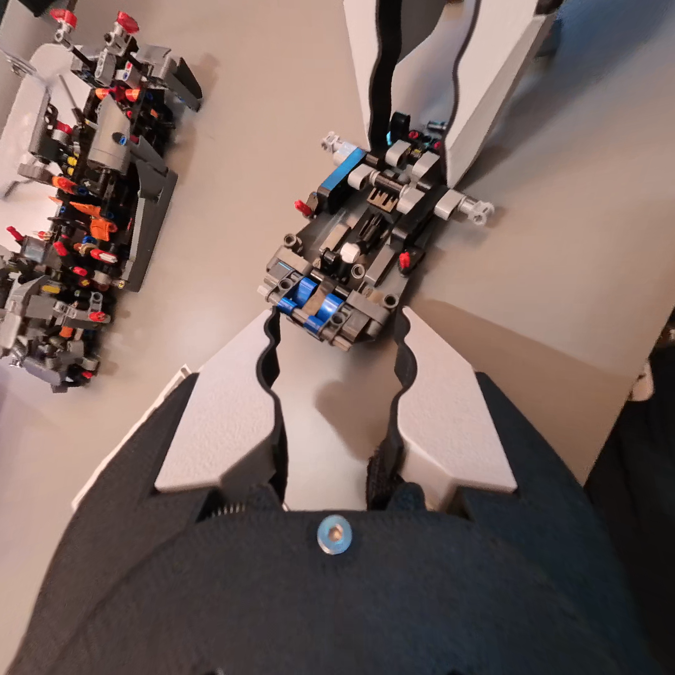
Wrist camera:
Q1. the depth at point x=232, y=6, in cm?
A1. 23

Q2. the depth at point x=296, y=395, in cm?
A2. 18

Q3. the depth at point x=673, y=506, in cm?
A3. 15

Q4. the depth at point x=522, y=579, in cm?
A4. 4

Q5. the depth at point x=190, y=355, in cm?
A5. 21

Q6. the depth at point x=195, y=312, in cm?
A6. 21

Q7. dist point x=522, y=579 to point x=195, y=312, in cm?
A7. 22

